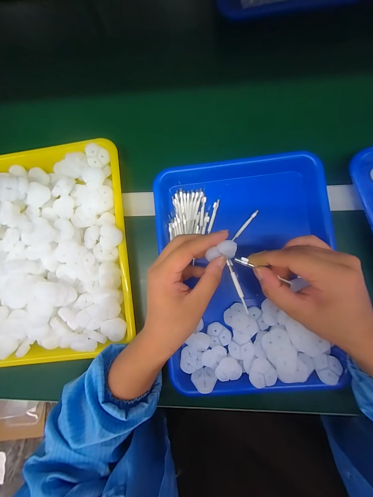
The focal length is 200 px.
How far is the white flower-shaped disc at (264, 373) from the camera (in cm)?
27.4
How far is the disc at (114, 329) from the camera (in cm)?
29.5
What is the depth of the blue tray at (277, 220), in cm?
30.3
